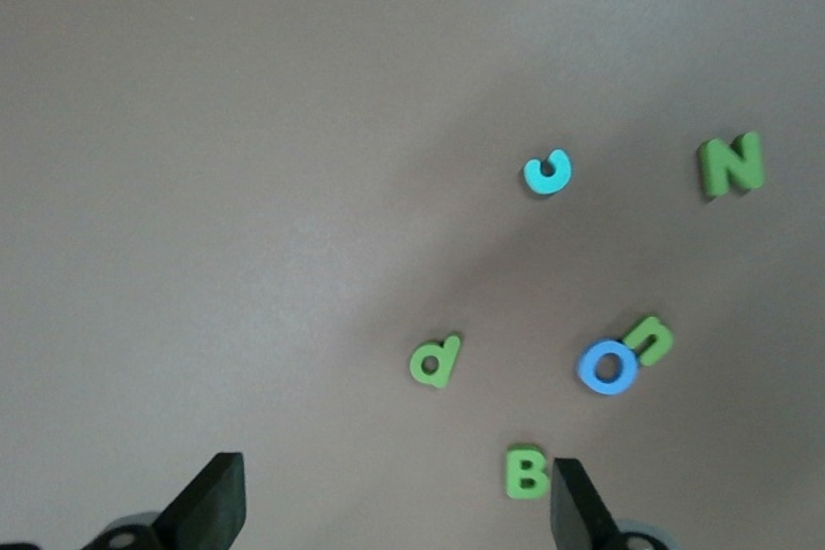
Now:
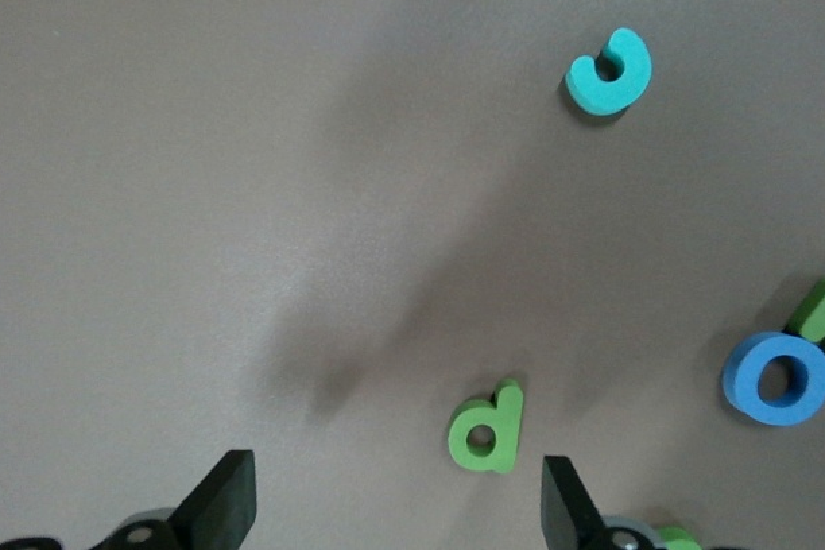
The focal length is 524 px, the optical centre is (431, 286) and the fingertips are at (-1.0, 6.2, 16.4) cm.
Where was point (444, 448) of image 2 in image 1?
[406, 366]
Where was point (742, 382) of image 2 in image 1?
[585, 363]
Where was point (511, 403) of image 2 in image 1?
[452, 347]
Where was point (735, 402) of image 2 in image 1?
[579, 374]
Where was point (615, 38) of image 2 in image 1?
[554, 153]
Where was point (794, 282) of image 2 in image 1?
[628, 313]
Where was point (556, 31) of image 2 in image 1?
[524, 141]
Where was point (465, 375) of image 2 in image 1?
[428, 326]
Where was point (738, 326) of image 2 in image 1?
[593, 332]
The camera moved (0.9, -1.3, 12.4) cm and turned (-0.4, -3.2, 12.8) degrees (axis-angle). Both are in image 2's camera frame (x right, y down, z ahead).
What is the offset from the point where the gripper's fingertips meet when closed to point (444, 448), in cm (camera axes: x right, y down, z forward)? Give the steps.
Match in image 1: (406, 366)
Lens distortion: small
Without the rotation = (406, 366) rotated by (0.4, 3.2, -12.8) degrees = (453, 363)
Shift in y = 363 - 448 = -85 px
Pixels from centre = 363 - 286 = 77 px
Depth = (focal length * move down - pixels from centre * move ahead) / shift = (524 * (-1.3) - 77 * 12.4) / (-85) = (-681.2 - 954.8) / (-85) = -1636 / (-85) = 19.2 cm
Right of the camera = (x - centre x) * depth / focal length = (444 - 431) * 19.2 / 524 = 0.5 cm
Down from the camera = (y - centre y) * depth / focal length = (448 - 286) * 19.2 / 524 = 5.9 cm
Offset = (right, down, depth) - fingertips = (0.5, 5.9, 19.2) - (-1.0, 6.2, 16.4) = (1.5, -0.3, 2.8) cm
Is that point where the fingertips would close? no
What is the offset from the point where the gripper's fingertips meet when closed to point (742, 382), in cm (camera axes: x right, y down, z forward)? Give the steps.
Match in image 1: (585, 363)
Lens distortion: small
Without the rotation = (585, 363) rotated by (0.4, 3.2, -12.8) degrees = (630, 321)
Shift in x = 630 - 742 = -112 px
Pixels from centre = 630 - 431 = 199 px
Depth = (focal length * move right - pixels from centre * move ahead) / shift = (524 * 0.9 - 199 * 12.4) / (-112) = (471.6 - 2467.6) / (-112) = -1996 / (-112) = 17.8 cm
Right of the camera = (x - centre x) * depth / focal length = (742 - 431) * 17.8 / 524 = 10.6 cm
Down from the camera = (y - centre y) * depth / focal length = (382 - 286) * 17.8 / 524 = 3.3 cm
Offset = (right, down, depth) - fingertips = (10.6, 3.3, 17.8) - (-1.0, 6.2, 16.4) = (11.6, -2.9, 1.4) cm
Is that point where the fingertips would close? no
